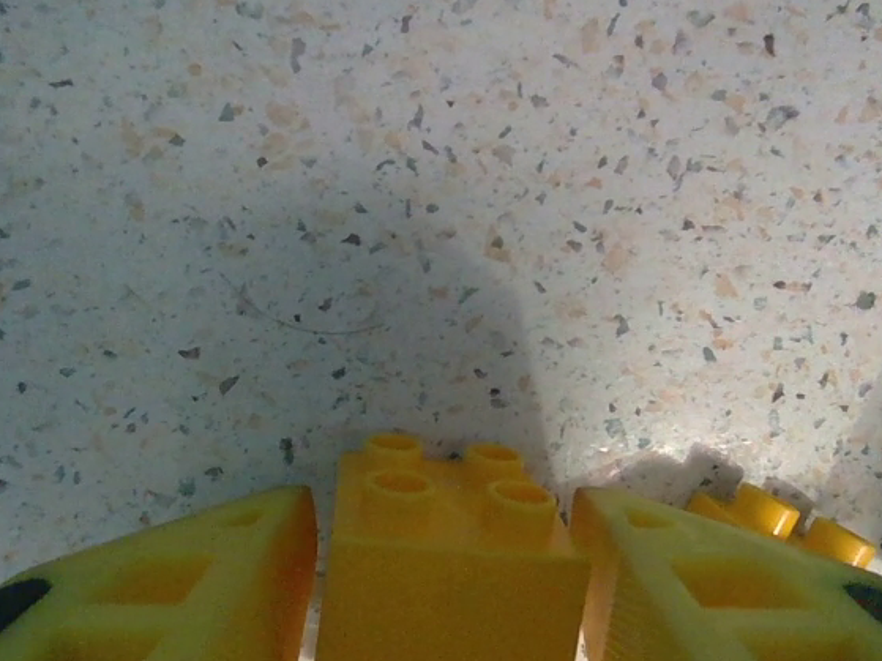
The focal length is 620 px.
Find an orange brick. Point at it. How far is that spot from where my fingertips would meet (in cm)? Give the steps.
Where the fingertips would meet: pixel (440, 521), depth ≈ 9.3 cm
Orange brick: pixel (448, 565), depth ≈ 7.1 cm
Forward = object depth - fingertip depth = 7.1 - 9.3 = -2.2 cm
Right of the fingertips ≈ 0.1 cm
Down from the fingertips ≈ -0.3 cm
Distance = √(forward² + right² + down²) = √((-2.2)² + 0.1² + (-0.3)²) = 2.2 cm
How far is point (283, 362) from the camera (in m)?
0.10
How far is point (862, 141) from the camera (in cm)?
10.5
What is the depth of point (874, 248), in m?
0.11
